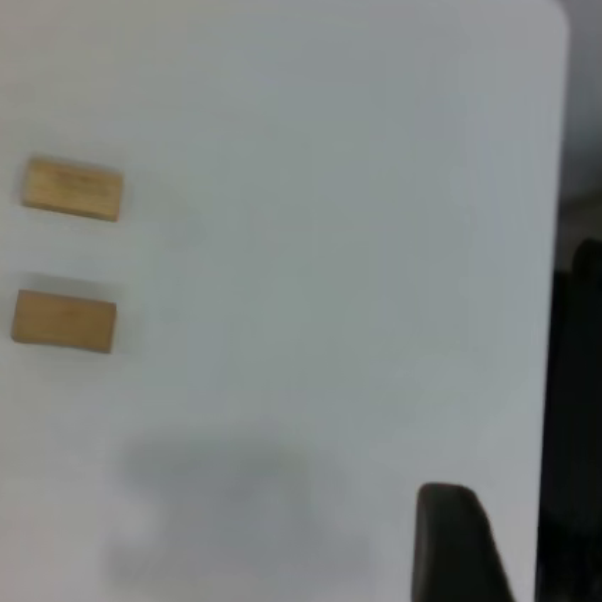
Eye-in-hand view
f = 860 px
### Which half of the photo, right or left, would you crop off to get rid of the arched block located at (x=66, y=320)?
[a] right
[b] left
[b] left

### If pixels are streamed from the bottom row upward, does the arched block located at (x=66, y=320) arrive after the flat block located at (x=71, y=188)?
[a] yes
[b] no
[b] no

